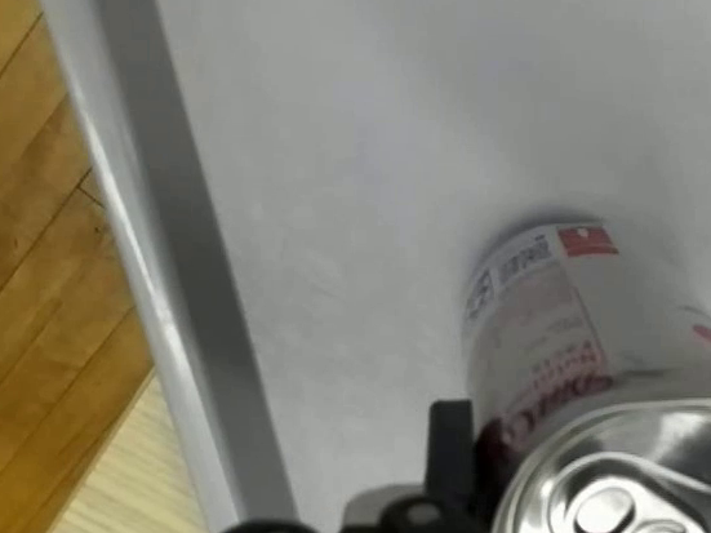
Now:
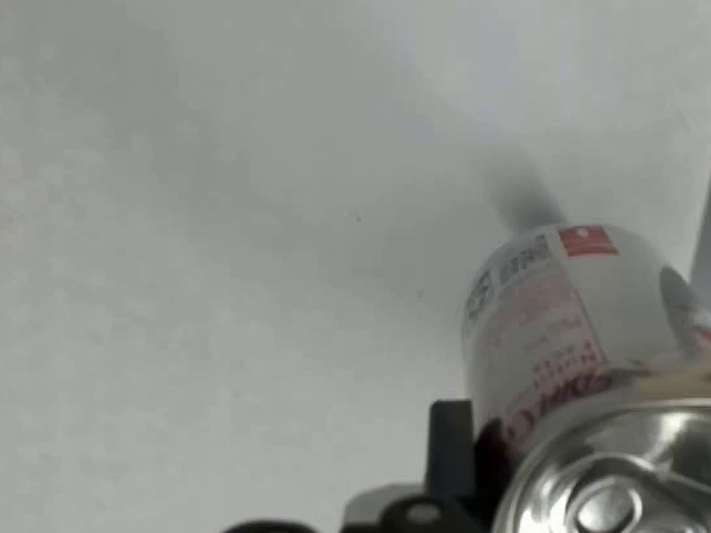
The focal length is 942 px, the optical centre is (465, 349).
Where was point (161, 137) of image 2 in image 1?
[665, 223]
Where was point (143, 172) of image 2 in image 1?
hidden
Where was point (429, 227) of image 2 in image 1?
out of view
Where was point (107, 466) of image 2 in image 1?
out of view
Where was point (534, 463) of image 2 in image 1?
moved
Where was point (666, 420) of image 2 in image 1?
moved
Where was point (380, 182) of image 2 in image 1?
out of view
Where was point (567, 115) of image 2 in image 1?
out of view
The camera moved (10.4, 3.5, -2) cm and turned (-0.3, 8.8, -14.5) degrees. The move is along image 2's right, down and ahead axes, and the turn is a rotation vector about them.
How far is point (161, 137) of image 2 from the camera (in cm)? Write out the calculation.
Match in image 1: (665, 223)
Lens distortion: small
Corrected for the turn = (665, 223) rotated by (0.3, -8.8, 14.5) degrees = (544, 256)
Shift in x = 544 - 161 = 383 px
Pixels from centre = 544 - 465 = 79 px
Depth = (focal length · move right - pixels from centre · move ahead) / shift = (942 · 10.4 - 79 · (-2)) / 383 = (9796.8 - (-158)) / 383 = 9954.8 / 383 = 26.0 cm
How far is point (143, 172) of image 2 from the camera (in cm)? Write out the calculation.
Match in image 1: hidden, so can't triangulate
Estimated depth ≈ 26.3 cm
